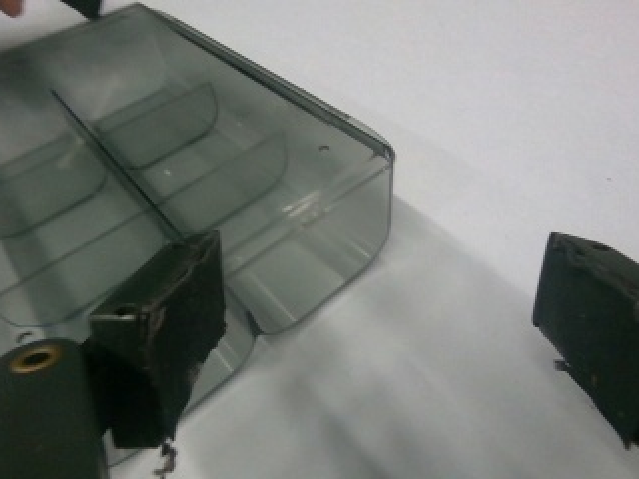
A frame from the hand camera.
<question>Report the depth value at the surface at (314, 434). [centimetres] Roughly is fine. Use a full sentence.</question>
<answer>The camera is separated from the surface at (314, 434) by 13 cm.</answer>
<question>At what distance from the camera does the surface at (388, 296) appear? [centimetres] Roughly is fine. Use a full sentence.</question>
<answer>Along the camera's viewing axis, the surface at (388, 296) is 15 cm out.</answer>
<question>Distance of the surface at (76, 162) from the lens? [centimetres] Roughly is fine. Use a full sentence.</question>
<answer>The surface at (76, 162) lies at roughly 22 cm from the camera.</answer>
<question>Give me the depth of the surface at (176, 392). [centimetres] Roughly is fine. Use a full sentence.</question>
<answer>The camera's distance to the surface at (176, 392) comes out to 7 cm.</answer>
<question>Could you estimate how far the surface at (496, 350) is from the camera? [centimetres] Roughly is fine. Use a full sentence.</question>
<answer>Judging by eye, the surface at (496, 350) is 14 cm from the camera.</answer>
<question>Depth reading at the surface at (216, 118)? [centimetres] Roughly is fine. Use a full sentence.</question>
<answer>Looking through the camera, the surface at (216, 118) is about 23 cm away.</answer>
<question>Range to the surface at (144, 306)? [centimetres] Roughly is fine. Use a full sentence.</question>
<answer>The z-distance from the camera to the surface at (144, 306) is 7 cm.</answer>
